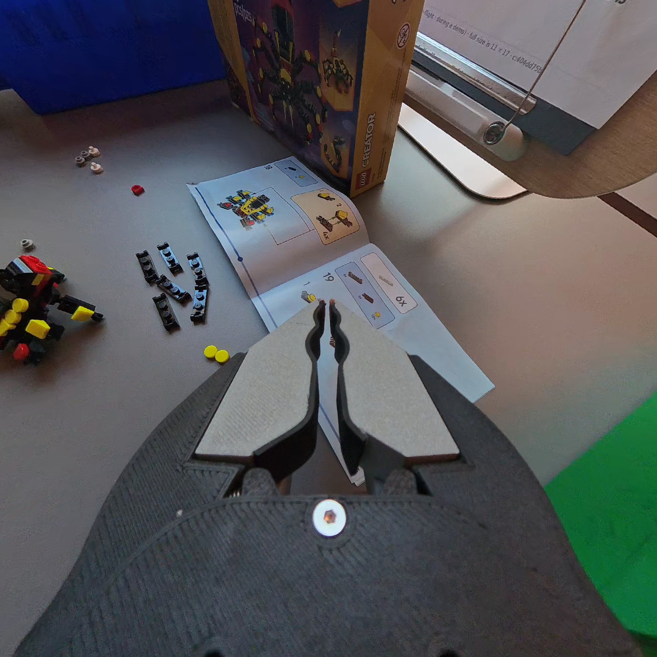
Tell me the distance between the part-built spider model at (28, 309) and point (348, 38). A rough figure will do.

It's about 10 in.

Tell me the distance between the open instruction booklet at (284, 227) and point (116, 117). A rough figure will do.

It's about 10 in.

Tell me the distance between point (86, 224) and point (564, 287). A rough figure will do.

It's about 15 in.

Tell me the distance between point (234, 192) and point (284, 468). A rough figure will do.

It's about 9 in.

